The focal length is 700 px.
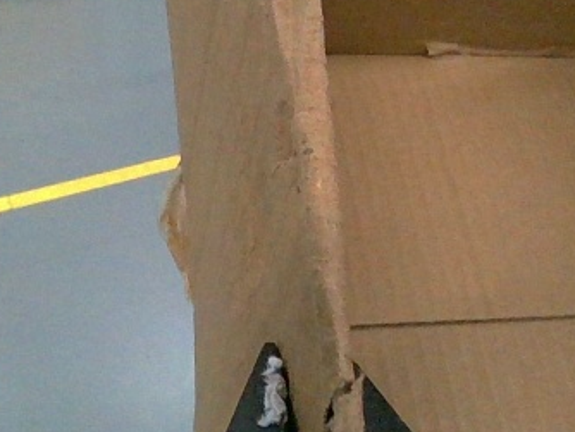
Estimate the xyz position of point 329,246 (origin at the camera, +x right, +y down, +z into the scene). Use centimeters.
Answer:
(0.5, 0.4, 8.0)

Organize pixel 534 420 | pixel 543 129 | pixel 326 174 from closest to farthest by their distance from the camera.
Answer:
pixel 326 174 < pixel 534 420 < pixel 543 129

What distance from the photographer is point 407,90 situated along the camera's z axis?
0.35m

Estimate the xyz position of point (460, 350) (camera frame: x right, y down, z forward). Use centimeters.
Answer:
(6.9, 5.4, 28.5)

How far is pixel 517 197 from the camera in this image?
1.086 feet

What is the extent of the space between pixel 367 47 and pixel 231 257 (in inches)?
10.09

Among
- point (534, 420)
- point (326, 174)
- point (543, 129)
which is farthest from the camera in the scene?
point (543, 129)

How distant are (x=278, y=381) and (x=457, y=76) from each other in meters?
0.31

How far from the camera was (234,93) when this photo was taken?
11.5cm

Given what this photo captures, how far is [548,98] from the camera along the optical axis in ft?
1.20

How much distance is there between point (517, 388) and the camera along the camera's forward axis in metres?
0.28

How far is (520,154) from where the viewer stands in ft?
1.13

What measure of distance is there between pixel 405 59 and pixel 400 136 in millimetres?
51

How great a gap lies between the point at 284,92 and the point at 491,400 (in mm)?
220

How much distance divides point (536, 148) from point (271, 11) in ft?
0.92

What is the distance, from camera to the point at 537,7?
1.143ft

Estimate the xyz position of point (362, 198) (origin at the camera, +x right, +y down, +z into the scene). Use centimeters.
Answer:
(3.3, -0.8, 31.5)

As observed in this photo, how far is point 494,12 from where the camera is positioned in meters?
0.35

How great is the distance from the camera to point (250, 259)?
104mm

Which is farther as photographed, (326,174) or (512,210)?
(512,210)

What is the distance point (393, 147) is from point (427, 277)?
6.9 centimetres

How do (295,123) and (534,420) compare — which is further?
(534,420)
